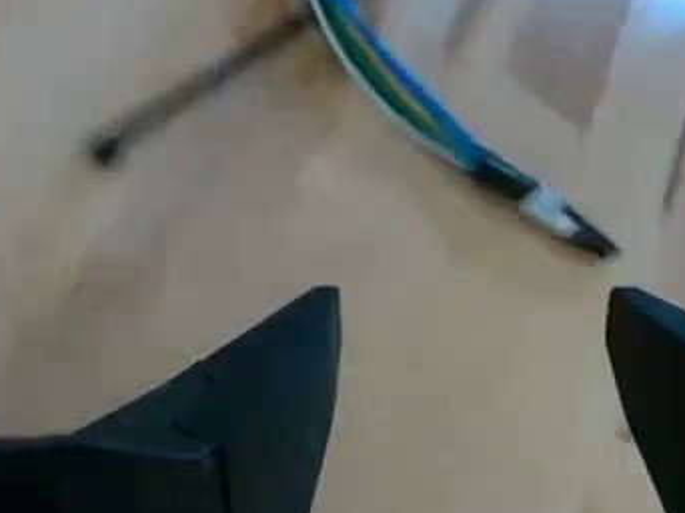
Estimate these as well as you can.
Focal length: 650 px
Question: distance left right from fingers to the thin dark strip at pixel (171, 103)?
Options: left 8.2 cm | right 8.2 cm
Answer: left 8.2 cm

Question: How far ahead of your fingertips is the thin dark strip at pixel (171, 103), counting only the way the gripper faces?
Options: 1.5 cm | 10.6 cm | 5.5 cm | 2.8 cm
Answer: 10.6 cm

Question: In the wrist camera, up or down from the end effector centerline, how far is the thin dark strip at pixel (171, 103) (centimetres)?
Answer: Up 1.5 cm

